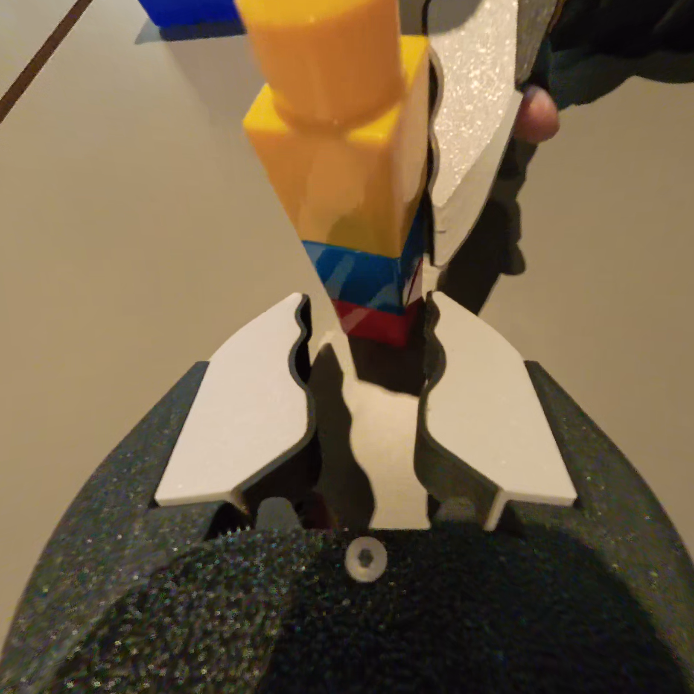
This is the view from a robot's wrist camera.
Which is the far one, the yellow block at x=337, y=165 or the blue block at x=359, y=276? the blue block
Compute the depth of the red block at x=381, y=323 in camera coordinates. ~14.2 cm
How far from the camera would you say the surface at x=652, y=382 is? ~13.8 cm
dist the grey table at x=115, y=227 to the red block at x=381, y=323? ~19.7 cm
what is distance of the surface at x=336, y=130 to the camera ~6.5 cm
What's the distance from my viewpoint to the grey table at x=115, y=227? ~22.9 cm
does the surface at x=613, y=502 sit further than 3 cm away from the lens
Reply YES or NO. YES
